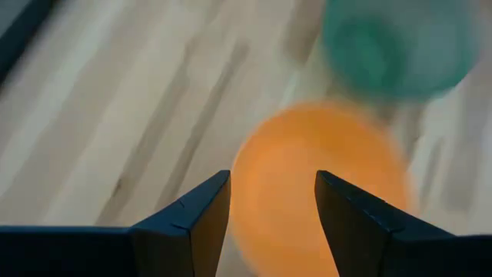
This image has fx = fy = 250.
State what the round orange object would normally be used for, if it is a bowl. Holding food
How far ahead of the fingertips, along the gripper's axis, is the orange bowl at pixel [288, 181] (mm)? 143 mm.
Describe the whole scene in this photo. A blurry view looks down on a light wooden surface with darker grain streaks. A round orange bowl-like object sits near the middle, with a teal-green container above it toward the upper right. Black gripper fingers reach in from the bottom edge.
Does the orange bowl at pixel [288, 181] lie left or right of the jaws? Right.
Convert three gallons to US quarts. Three gallons is 12 US quarts.
